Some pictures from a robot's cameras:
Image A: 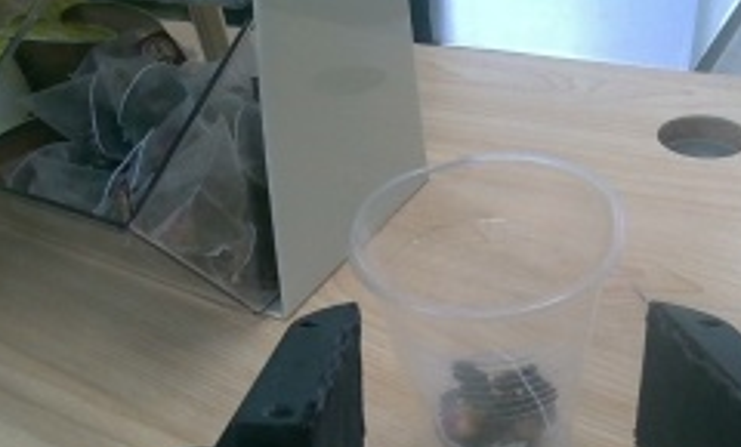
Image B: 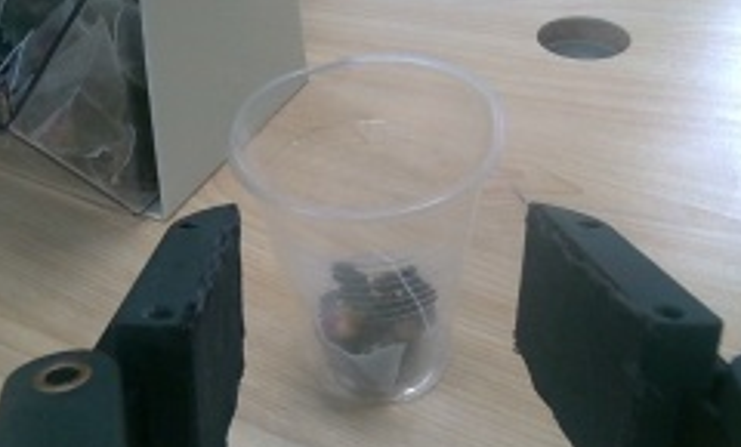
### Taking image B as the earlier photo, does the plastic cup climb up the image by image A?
No.

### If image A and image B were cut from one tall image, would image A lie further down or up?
Up.

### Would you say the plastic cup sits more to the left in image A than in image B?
No.

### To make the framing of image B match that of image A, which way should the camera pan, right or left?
Left.

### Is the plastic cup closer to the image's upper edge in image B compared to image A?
Yes.

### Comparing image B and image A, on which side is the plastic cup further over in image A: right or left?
Right.

